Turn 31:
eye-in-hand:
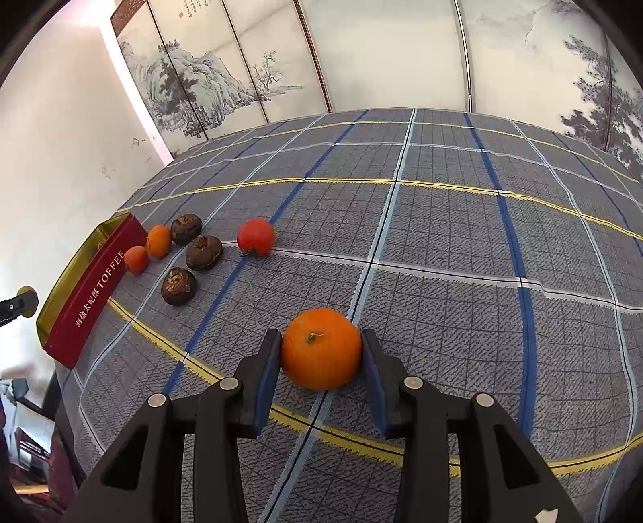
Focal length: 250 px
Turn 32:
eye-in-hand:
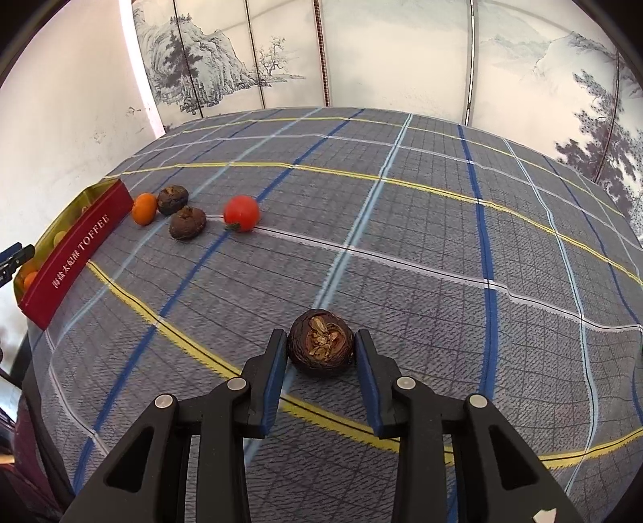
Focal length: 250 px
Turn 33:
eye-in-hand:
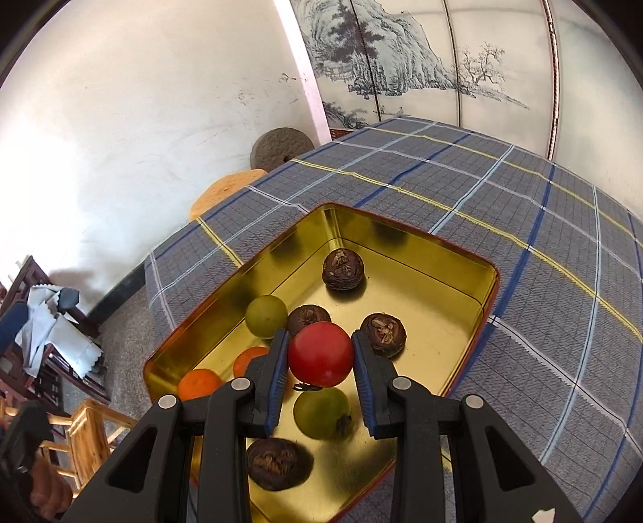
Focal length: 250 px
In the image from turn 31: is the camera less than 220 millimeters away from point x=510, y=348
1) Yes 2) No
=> 1
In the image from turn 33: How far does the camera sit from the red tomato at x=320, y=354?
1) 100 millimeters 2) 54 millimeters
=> 1
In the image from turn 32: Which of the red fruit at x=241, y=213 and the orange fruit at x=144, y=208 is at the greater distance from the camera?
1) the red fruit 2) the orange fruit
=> 2
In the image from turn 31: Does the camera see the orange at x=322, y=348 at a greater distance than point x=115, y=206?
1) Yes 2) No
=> 2
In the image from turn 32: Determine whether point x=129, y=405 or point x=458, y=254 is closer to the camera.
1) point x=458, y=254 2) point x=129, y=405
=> 2
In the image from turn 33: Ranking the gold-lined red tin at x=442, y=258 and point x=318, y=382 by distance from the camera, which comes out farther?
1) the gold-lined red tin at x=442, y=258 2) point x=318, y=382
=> 1
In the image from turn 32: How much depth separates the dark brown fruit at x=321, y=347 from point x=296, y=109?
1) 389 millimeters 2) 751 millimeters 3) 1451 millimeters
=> 1
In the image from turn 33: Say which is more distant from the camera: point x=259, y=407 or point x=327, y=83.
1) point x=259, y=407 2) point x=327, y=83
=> 2
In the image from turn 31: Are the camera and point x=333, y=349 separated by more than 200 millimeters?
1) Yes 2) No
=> 2
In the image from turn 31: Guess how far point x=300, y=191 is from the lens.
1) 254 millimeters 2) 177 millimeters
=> 1
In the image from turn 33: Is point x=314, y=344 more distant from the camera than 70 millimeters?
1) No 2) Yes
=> 2
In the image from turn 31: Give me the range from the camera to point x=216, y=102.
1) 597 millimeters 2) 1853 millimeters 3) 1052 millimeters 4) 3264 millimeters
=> 3
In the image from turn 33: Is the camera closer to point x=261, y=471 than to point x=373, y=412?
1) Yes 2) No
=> 2
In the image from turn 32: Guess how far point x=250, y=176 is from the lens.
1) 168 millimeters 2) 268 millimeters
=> 2
